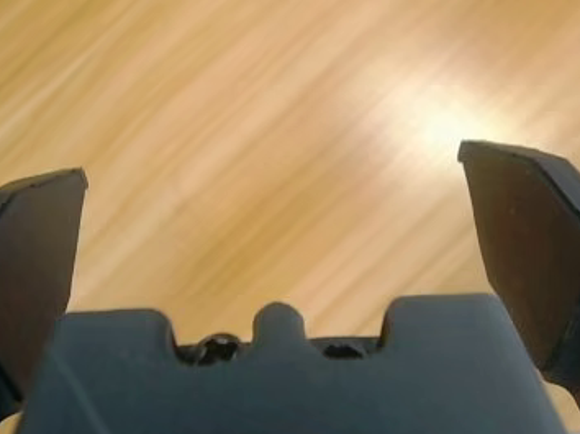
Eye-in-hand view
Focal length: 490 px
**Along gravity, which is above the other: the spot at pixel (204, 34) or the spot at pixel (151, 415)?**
The spot at pixel (151, 415)

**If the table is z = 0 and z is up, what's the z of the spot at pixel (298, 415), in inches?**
8.4 inches

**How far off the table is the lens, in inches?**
10.2 inches

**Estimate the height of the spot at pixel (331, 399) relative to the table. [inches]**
8.4 inches

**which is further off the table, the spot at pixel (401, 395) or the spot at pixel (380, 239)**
The spot at pixel (401, 395)

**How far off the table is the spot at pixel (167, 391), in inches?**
8.3 inches

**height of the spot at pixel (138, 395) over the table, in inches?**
8.3 inches

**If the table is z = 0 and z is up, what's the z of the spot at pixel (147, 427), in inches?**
8.4 inches

